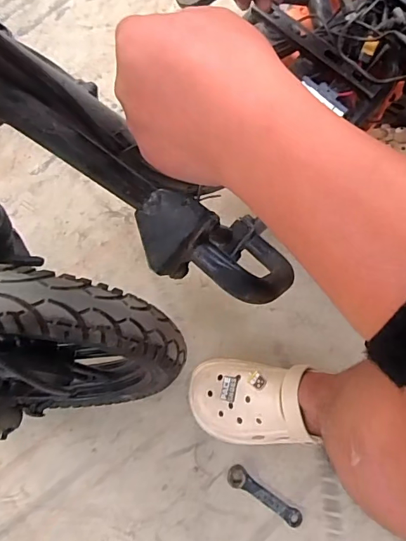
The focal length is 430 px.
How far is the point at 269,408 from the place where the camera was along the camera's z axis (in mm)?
620

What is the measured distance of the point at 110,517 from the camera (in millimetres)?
698

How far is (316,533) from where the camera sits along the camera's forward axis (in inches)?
25.61

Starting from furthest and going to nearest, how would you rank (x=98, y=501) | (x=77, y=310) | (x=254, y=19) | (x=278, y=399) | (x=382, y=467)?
(x=98, y=501)
(x=278, y=399)
(x=254, y=19)
(x=77, y=310)
(x=382, y=467)

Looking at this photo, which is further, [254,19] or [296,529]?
[296,529]

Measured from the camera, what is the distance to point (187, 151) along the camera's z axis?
0.218m

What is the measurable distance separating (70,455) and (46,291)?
425 mm

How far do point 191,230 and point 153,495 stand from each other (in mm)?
564

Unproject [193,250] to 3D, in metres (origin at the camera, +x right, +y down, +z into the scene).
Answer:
(-0.006, -0.014, 0.275)

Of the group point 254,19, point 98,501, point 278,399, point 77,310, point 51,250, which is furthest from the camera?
point 51,250

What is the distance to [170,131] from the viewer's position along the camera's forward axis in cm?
21.8

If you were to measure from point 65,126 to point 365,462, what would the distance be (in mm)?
248

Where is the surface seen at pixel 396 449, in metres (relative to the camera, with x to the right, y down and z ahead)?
(0.096, 0.088, 0.211)

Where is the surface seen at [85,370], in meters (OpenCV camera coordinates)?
(-0.162, 0.136, 0.631)

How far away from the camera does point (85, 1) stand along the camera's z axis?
0.888 m

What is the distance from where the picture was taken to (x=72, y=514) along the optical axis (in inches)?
27.48

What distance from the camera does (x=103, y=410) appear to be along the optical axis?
723 mm

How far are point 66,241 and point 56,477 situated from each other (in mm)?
373

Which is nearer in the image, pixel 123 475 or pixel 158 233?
pixel 158 233

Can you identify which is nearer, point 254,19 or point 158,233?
point 158,233

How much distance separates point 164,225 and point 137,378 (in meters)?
0.380

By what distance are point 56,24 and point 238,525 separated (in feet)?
3.227

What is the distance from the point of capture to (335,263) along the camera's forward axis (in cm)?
16.4
